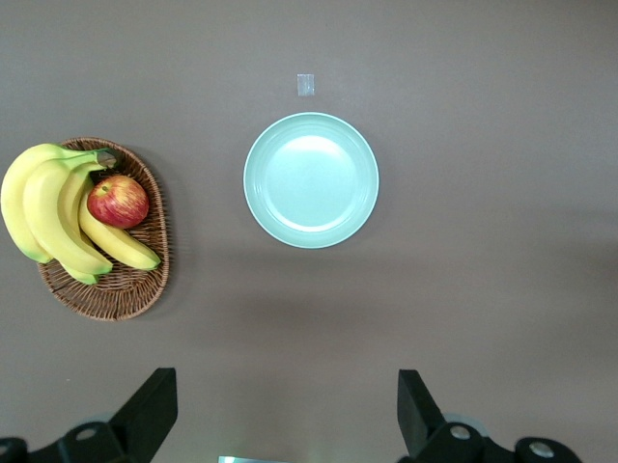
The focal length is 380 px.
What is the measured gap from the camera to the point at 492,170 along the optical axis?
563 millimetres

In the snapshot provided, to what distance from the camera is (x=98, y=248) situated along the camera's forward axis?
0.565 m

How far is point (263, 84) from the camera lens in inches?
21.59

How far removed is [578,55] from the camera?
53.2 centimetres

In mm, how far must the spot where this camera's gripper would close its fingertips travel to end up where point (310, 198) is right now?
424

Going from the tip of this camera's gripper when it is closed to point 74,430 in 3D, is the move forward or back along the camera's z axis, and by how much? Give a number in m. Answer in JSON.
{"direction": "back", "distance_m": 0.061}

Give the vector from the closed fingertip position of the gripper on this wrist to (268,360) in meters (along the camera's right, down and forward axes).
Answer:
(-0.062, 0.146, 0.460)

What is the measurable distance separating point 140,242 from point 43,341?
0.268 meters

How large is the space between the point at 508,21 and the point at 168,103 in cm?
50.5

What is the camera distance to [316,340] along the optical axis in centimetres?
61.6

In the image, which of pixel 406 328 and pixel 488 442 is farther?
pixel 406 328

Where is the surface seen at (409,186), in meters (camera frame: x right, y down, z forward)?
(0.149, -0.075, 0.570)

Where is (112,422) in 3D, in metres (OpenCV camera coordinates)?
(-0.062, 0.058, 0.115)

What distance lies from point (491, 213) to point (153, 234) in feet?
1.707

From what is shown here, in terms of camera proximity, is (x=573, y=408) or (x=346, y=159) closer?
(x=346, y=159)

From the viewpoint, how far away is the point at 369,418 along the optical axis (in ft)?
2.094

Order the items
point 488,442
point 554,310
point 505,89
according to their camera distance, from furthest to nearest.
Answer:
1. point 554,310
2. point 505,89
3. point 488,442

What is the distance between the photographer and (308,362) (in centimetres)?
62.3

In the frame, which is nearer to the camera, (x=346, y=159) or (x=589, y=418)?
(x=346, y=159)

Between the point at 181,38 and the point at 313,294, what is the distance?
43.3 centimetres

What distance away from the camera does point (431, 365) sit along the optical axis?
0.619 m

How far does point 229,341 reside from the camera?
620 millimetres

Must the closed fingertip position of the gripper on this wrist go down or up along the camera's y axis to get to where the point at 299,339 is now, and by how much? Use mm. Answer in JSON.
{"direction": "down", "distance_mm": 108}

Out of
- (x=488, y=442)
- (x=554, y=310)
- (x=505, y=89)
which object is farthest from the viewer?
(x=554, y=310)

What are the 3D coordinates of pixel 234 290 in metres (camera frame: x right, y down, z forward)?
(-0.126, 0.089, 0.605)

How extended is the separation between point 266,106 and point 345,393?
1.578 ft

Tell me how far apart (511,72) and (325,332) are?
48.2 cm
